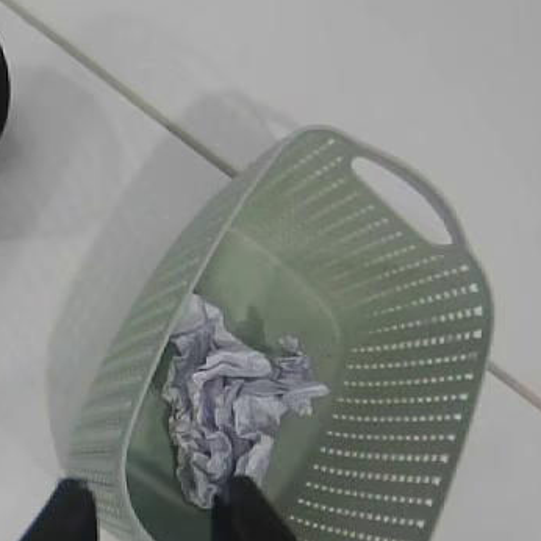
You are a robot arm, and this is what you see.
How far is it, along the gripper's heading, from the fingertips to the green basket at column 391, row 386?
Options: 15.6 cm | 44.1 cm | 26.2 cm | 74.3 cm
26.2 cm

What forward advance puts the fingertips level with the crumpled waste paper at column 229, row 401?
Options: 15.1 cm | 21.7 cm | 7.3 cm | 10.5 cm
21.7 cm

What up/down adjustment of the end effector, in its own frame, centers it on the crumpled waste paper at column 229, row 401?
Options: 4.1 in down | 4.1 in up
4.1 in down

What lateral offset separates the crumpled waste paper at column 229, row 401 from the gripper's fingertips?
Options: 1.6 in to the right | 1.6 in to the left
1.6 in to the right

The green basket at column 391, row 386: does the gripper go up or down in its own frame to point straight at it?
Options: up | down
down

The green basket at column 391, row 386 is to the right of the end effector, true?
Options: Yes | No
Yes

